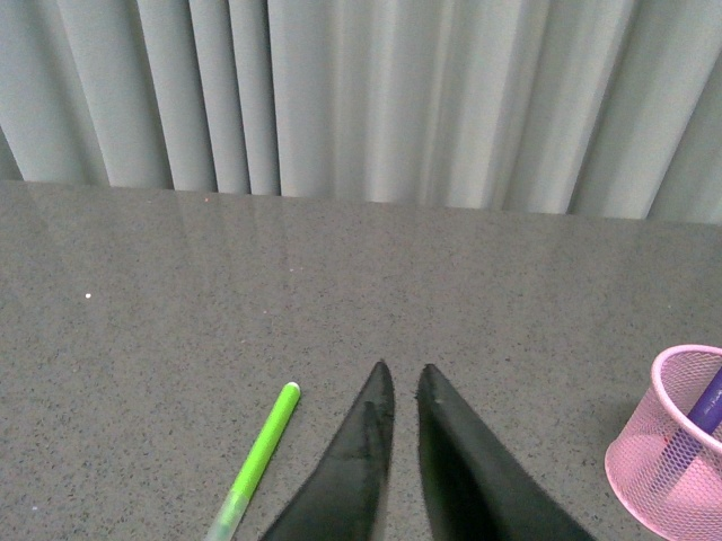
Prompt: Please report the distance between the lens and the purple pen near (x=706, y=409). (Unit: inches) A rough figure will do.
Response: Roughly 11 inches.

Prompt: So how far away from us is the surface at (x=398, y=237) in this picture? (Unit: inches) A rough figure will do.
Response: The surface at (x=398, y=237) sits about 24 inches away.

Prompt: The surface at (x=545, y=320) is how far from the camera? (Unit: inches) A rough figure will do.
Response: Approximately 18 inches.

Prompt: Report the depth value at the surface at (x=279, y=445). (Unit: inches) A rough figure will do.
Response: It's about 13 inches away.

